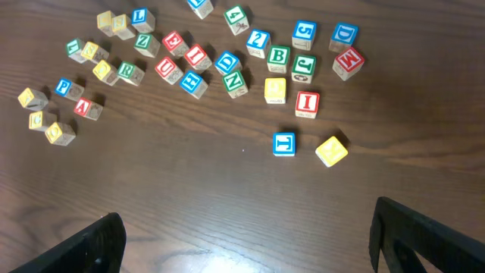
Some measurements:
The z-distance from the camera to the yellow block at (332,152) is 32.8 cm.
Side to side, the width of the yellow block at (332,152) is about 3.2 cm.
